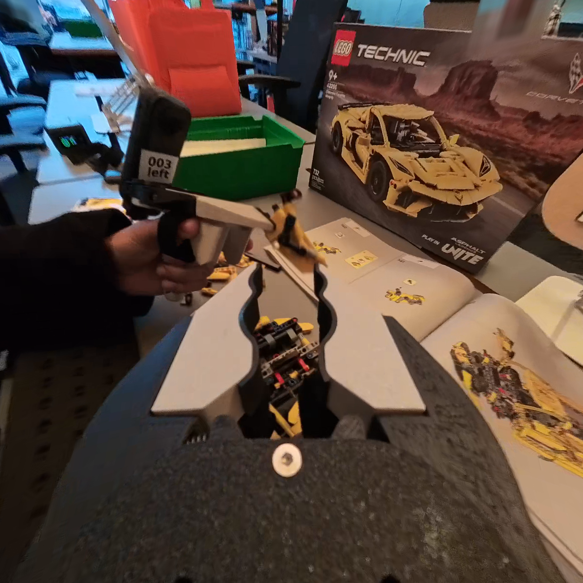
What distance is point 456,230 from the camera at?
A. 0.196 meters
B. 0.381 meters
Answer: B
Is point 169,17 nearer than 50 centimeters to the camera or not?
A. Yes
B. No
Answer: B
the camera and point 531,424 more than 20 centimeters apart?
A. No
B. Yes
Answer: B
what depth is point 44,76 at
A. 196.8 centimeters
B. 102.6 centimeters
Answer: A
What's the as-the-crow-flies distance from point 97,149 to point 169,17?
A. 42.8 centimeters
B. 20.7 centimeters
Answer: A
